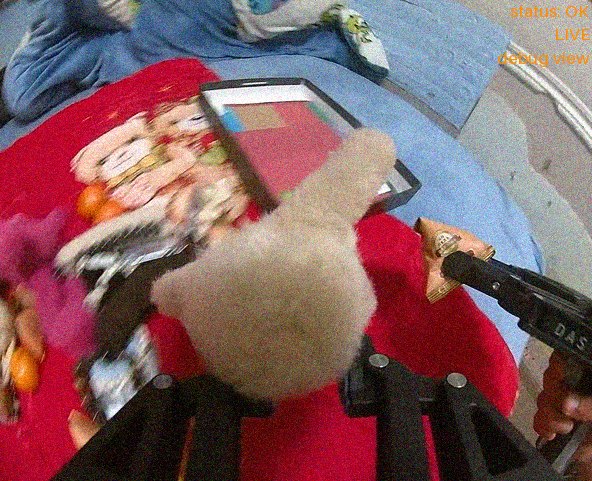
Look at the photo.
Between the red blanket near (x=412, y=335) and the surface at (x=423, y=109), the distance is 77 centimeters.
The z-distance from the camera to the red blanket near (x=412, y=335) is 23 centimeters.
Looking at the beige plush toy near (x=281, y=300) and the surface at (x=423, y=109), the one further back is the surface at (x=423, y=109).
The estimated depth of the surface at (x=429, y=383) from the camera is 7 centimeters.
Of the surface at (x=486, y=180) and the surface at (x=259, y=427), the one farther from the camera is the surface at (x=486, y=180).
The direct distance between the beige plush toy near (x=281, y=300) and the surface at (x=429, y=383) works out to 6 centimeters.
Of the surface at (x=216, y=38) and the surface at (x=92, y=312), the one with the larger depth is the surface at (x=216, y=38).
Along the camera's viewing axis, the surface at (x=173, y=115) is 35 centimeters out.
